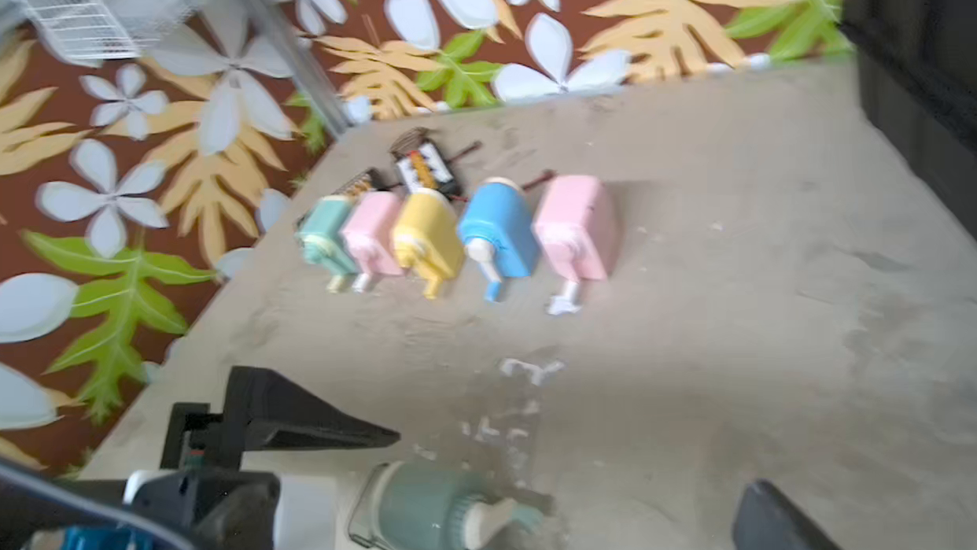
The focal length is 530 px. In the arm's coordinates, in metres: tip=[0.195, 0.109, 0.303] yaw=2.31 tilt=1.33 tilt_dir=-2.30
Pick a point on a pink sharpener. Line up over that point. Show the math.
Pink sharpener: at (576, 227)
Where the gripper would land: below the image
Offset right in the image ≈ -0.029 m
Offset up in the image ≈ 0.302 m
Image right, in the arm's axes = (cos(yaw), sin(yaw)) = (cos(2.31), sin(2.31)) = (-0.674, 0.739)
Image up, in the arm's axes = (-sin(yaw), cos(yaw)) = (-0.739, -0.674)
Move = offset right × image right + offset up × image up = -0.029 × (-0.674, 0.739) + 0.302 × (-0.739, -0.674) = (-0.204, -0.225) m
New position = tip + move = (0.195, 0.109) + (-0.204, -0.225) = (-0.009, -0.116) m
Distance to move = √((-0.204)² + (-0.225)²) = 0.304 m
Already lined up (within 0.02 m)? 0.304 ≥ 0.02, so no
